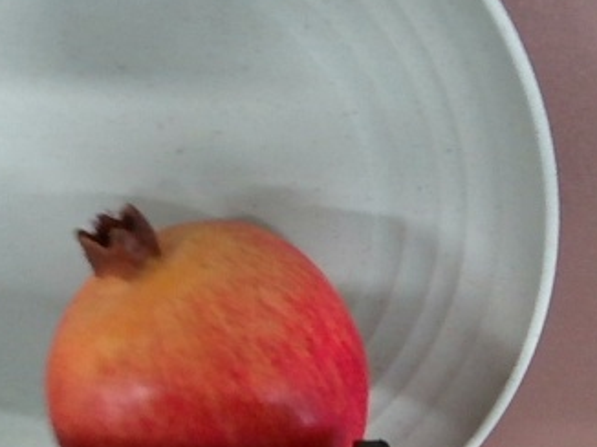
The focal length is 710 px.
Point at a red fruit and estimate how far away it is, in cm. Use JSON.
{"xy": [206, 383], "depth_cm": 14.8}
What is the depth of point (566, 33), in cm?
17.2
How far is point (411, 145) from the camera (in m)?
0.18
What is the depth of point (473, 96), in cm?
17.1
